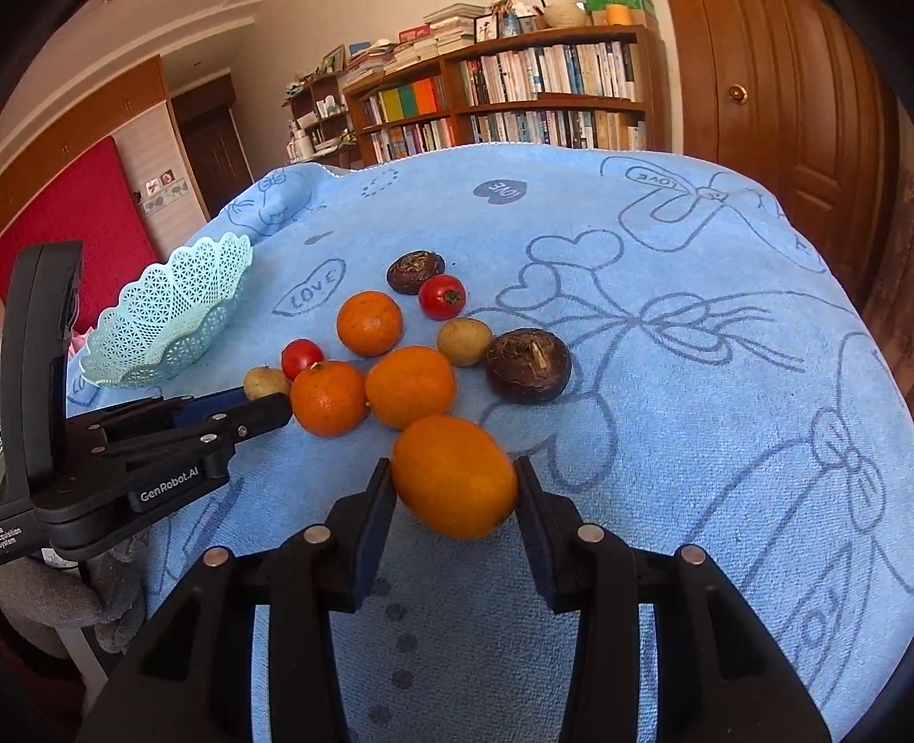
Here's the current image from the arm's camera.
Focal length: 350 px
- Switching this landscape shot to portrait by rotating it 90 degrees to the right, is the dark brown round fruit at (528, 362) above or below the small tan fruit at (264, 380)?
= below
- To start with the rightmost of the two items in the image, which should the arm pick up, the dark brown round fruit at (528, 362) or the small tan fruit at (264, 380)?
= the dark brown round fruit
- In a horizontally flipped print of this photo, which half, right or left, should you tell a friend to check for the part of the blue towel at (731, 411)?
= left
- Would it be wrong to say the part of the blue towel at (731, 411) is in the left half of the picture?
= yes
